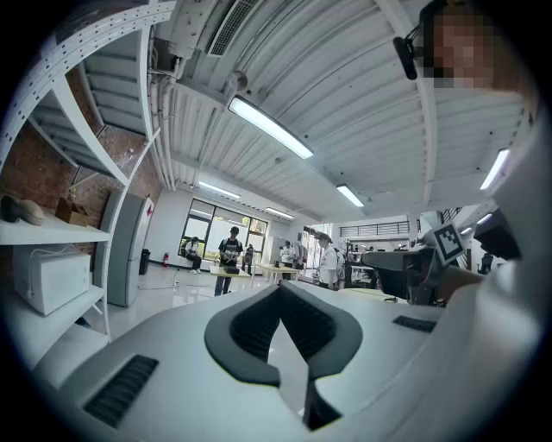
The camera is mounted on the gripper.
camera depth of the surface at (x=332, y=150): 195 cm
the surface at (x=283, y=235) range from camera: 583 cm
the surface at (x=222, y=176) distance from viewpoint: 301 cm
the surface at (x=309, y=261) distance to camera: 596 cm
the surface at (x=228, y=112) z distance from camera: 127 cm
